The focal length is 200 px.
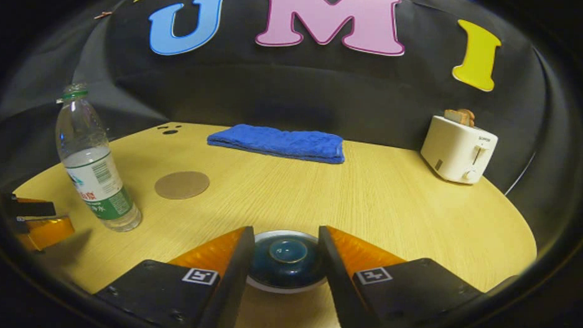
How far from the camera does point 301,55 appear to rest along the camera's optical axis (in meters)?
0.47

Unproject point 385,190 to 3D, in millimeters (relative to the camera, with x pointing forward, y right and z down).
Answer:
(354, 182, 60)

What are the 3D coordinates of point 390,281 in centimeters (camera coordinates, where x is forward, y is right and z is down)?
(6.4, 4.3, 5.8)

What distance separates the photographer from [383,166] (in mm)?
462

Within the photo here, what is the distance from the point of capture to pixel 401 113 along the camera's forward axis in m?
0.52

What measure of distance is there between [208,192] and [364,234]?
258 millimetres

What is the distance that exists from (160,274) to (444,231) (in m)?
0.35

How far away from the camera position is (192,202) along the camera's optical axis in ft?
0.93

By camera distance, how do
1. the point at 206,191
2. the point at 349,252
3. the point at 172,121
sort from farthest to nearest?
the point at 172,121
the point at 206,191
the point at 349,252

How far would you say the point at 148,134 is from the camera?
589 mm

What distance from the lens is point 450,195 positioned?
327 millimetres

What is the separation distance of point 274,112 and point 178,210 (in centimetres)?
45.7

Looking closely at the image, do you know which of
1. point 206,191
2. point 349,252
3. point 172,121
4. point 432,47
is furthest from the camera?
point 172,121

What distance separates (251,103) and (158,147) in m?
0.33

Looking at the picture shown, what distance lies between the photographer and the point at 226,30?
17.32 inches

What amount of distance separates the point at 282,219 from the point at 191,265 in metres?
0.19

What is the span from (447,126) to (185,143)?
2.424 ft

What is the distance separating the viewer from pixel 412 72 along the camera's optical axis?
0.43m

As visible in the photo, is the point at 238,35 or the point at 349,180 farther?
the point at 238,35

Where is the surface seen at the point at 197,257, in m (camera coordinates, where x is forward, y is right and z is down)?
(0.092, -0.052, 0.060)

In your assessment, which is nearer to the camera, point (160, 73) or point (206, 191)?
point (206, 191)

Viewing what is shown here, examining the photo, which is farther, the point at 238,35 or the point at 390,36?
the point at 238,35

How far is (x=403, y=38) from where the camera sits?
0.37 m
